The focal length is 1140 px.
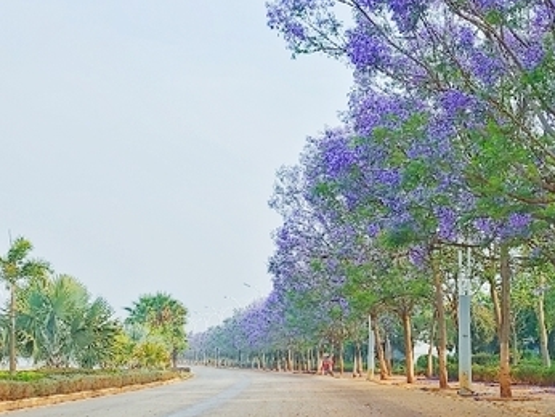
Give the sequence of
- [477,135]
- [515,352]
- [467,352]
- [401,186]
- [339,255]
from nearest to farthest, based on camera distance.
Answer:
[477,135]
[401,186]
[467,352]
[339,255]
[515,352]

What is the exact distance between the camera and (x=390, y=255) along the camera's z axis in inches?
1386

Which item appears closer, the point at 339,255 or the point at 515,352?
the point at 339,255

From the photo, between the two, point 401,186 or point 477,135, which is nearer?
point 477,135

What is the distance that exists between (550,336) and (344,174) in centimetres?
4310

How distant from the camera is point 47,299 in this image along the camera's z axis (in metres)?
50.2

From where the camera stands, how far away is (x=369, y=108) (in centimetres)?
2077

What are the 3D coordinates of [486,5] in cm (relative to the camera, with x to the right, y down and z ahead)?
(276, -268, 1489)

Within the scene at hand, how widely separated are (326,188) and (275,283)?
2693cm

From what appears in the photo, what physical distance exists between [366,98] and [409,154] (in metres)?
4.05

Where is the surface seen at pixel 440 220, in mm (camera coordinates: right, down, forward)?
(3043, 224, 21125)

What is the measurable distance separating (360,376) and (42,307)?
65.9 feet

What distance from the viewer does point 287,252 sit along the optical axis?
4095cm

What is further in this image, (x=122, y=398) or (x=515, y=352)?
(x=515, y=352)

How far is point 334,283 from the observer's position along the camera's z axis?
4157 cm

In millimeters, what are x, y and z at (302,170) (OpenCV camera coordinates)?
(846, -1269, 38412)

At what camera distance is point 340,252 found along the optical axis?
1469 inches

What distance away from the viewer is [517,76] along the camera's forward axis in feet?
50.6

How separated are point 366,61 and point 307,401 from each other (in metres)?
11.5

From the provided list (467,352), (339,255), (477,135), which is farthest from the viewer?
(339,255)

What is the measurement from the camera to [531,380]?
35934 mm

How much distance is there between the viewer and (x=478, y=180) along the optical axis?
16515mm

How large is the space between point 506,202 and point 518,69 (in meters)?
2.08
